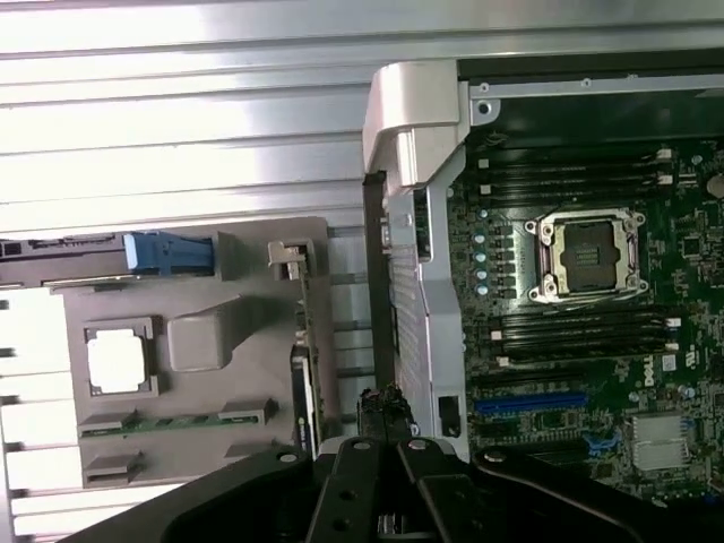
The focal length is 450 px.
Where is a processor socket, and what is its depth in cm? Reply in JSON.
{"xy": [586, 248], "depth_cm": 36.3}
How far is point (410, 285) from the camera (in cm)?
25.3
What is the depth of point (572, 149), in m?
0.358
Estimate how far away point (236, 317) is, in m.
0.291
